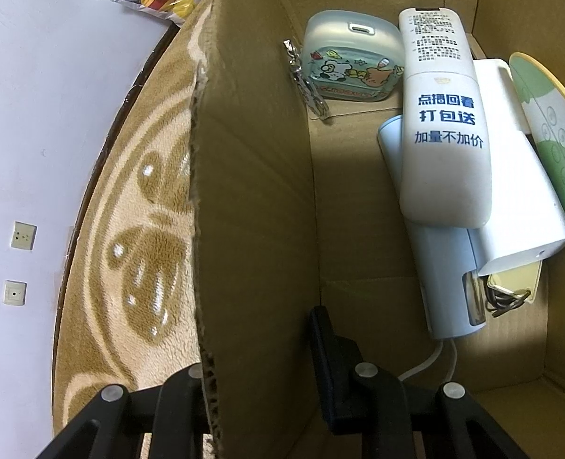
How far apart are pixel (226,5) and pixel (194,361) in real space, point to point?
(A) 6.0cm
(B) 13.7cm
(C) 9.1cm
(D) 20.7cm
(D) 20.7cm

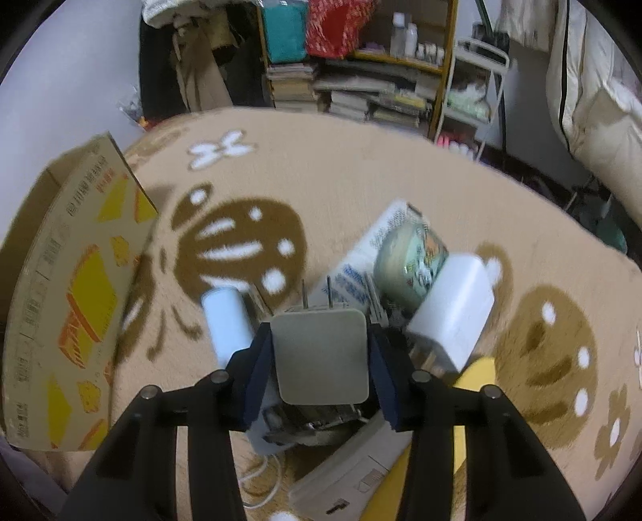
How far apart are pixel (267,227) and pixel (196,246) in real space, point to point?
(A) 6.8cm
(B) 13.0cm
(A) 6.8cm

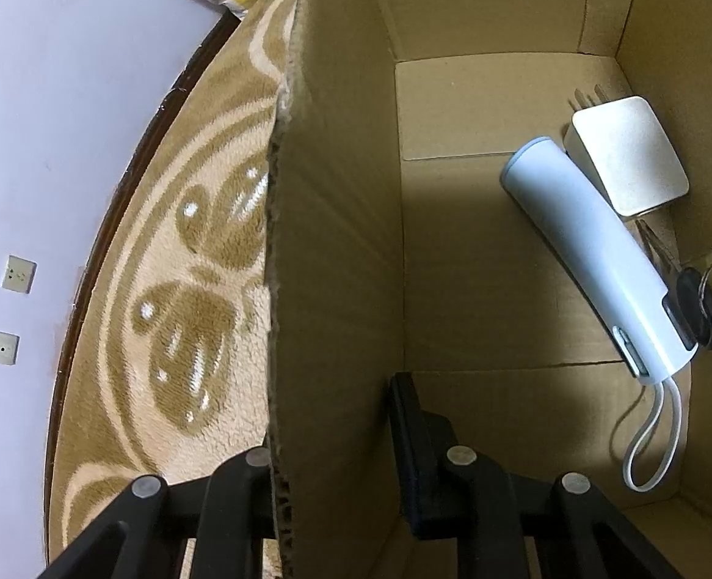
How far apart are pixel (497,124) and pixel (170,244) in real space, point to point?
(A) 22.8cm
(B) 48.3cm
(A) 22.8cm

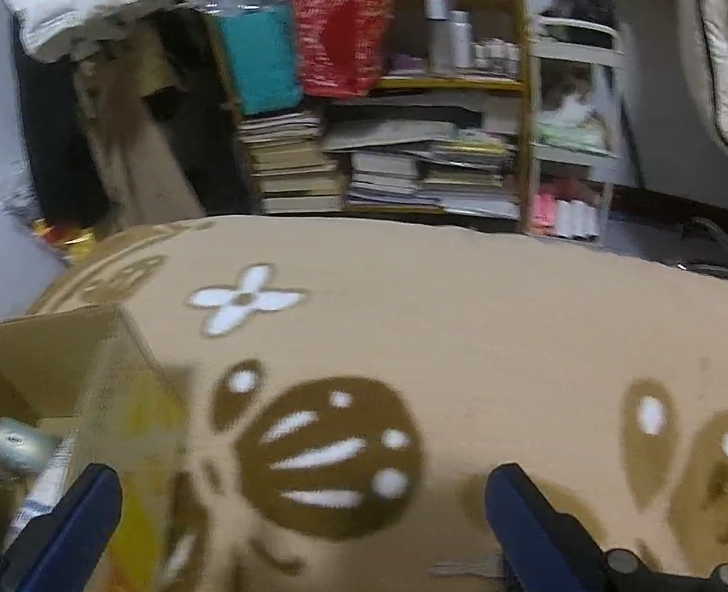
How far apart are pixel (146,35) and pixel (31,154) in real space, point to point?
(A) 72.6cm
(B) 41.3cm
(B) 41.3cm

